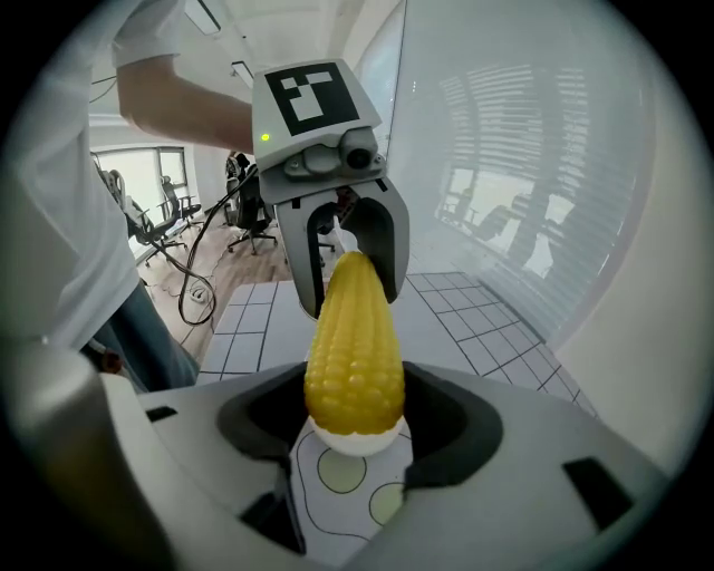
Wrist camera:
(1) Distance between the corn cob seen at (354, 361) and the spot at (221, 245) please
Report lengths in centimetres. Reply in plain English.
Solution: distance from the corn cob seen at (354, 361) to the spot at (221, 245) is roughly 292.6 cm
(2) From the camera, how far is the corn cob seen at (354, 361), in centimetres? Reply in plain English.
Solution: Seen from the camera, the corn cob seen at (354, 361) lies at a depth of 6.7 cm.
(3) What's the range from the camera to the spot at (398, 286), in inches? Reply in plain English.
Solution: Along the camera's viewing axis, the spot at (398, 286) is 5.7 in out.
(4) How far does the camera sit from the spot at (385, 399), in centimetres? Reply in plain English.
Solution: The distance between the lens and the spot at (385, 399) is 5.9 cm.
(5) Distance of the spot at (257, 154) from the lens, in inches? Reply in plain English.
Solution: The distance from the camera to the spot at (257, 154) is 3.5 in.
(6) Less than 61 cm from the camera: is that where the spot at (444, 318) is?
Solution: Yes
